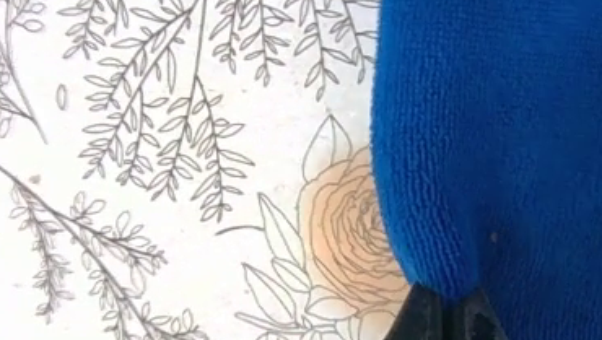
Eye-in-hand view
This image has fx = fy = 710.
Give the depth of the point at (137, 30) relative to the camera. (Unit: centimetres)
17.4 centimetres
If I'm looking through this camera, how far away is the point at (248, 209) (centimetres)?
17.0 centimetres
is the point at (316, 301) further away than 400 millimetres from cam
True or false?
false
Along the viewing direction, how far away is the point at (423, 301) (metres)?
0.125 metres
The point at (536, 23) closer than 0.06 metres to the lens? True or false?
false
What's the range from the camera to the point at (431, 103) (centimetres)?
13.5 centimetres
